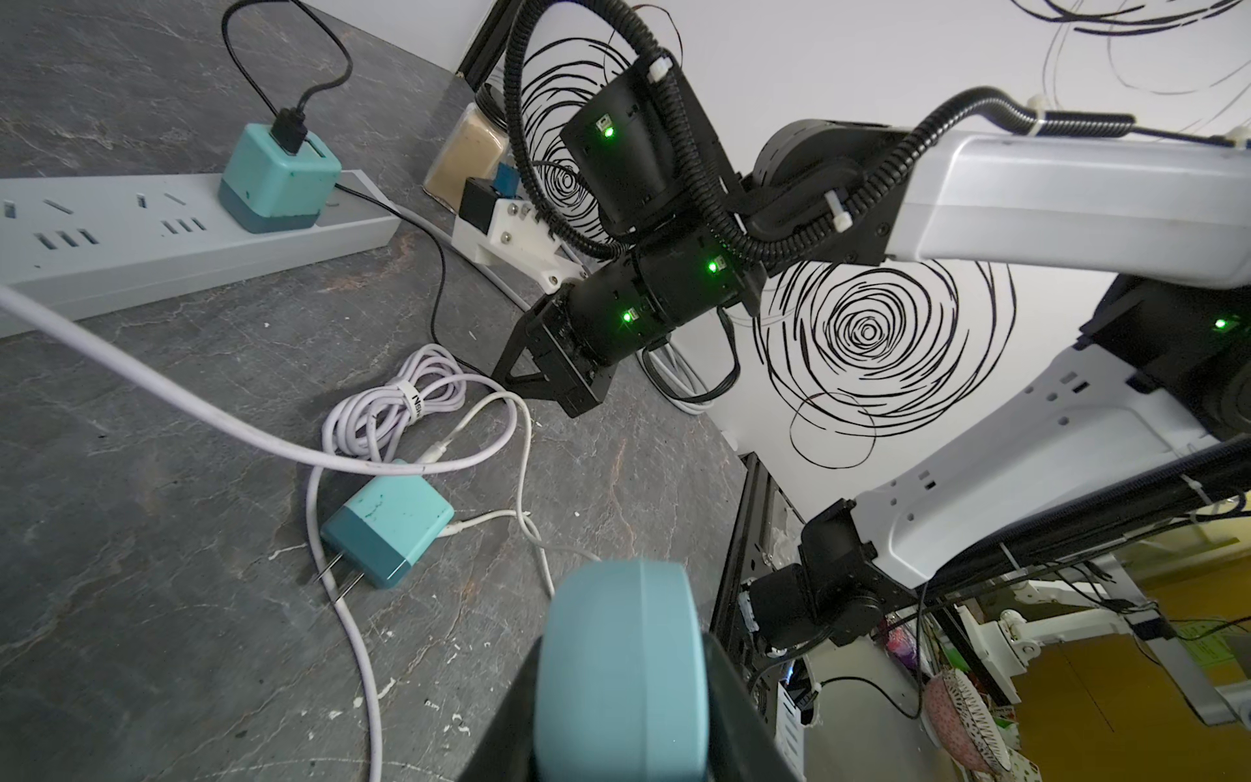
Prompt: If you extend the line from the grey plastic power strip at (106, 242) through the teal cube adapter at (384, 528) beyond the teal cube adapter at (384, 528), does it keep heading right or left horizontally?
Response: Right.

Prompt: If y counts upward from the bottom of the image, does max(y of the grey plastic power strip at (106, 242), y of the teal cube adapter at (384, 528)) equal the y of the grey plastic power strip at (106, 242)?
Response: Yes.

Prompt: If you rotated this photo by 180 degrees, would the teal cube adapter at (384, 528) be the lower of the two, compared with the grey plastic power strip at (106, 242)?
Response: No.

